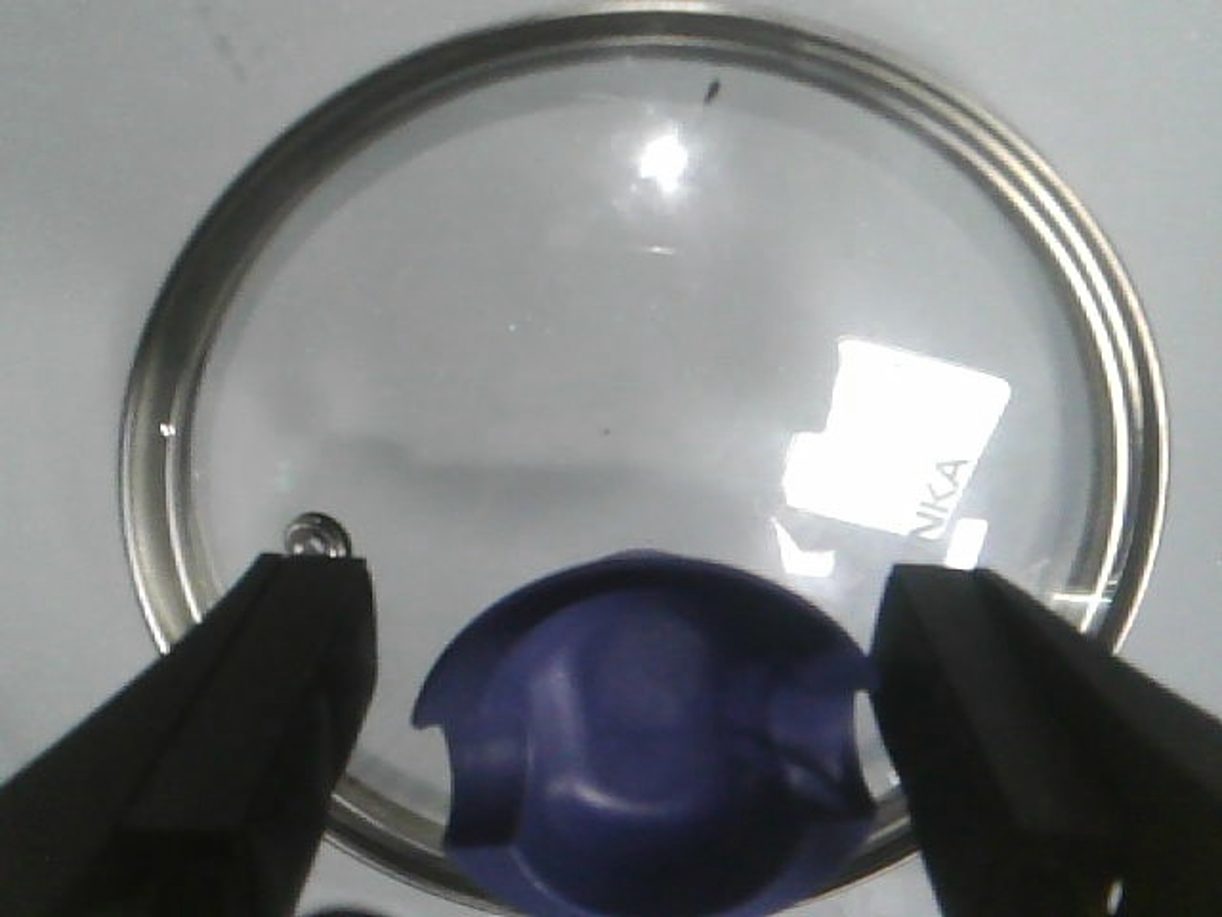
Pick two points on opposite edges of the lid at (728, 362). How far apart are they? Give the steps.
True size ≈ 16.4 cm
Edge pixels: (141, 598), (1086, 220)
Apparent size = √((1086 - 141)² + (598 - 220)²) = 1018 px
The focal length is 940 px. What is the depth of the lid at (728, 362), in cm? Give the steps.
Depth = focal length × true size / apparent size = 940 × 16.4 / 1018 = 15.1 cm
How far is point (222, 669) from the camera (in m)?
0.087
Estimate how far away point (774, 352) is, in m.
0.154
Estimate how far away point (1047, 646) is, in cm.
9.0
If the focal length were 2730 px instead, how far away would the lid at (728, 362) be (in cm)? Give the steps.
Depth = focal length × true size / apparent size = 2730 × 16.4 / 1018 = 44.0 cm
